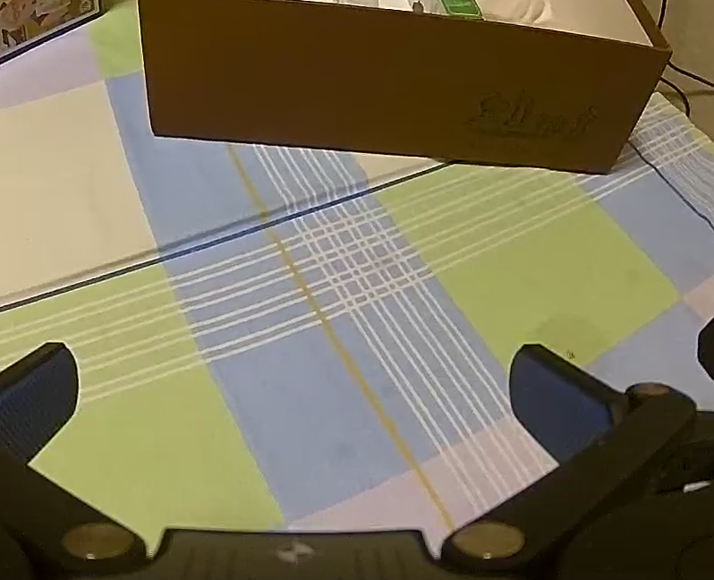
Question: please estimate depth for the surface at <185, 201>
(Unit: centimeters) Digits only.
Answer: 41

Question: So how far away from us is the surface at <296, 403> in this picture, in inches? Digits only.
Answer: 14

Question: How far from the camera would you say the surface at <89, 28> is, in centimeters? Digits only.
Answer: 50

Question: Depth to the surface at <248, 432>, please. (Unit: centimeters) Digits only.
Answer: 34

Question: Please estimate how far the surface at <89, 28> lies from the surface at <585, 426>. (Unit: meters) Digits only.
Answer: 0.53

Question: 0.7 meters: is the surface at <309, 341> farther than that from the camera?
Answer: nope

